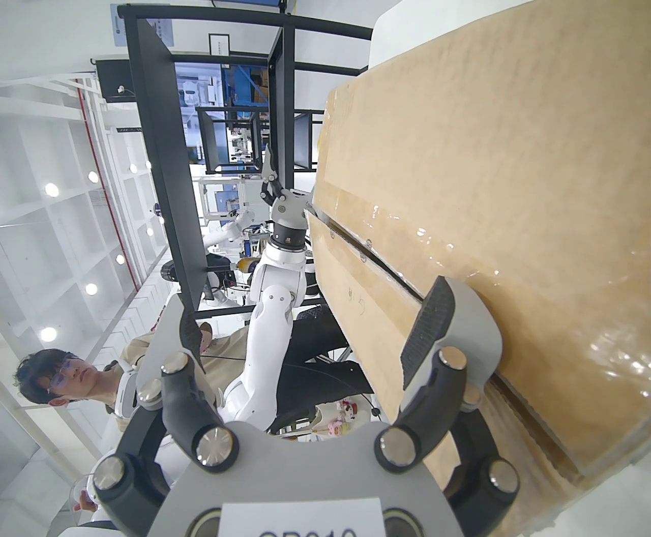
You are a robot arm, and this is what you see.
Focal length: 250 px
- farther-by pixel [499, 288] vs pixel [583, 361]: 2 centimetres
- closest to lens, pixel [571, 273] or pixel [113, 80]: pixel [571, 273]
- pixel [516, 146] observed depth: 8 centimetres
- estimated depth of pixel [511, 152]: 8 centimetres
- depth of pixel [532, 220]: 7 centimetres
